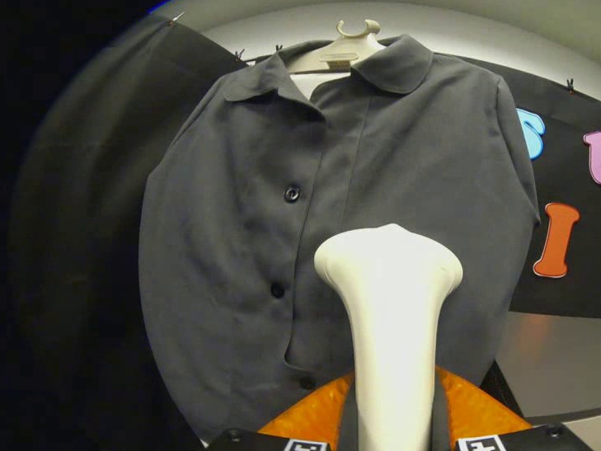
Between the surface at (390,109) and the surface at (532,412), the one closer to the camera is the surface at (532,412).
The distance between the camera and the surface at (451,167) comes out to 21.1 cm.
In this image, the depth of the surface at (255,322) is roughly 24.6 cm.
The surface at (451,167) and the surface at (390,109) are 9.1 cm apart.
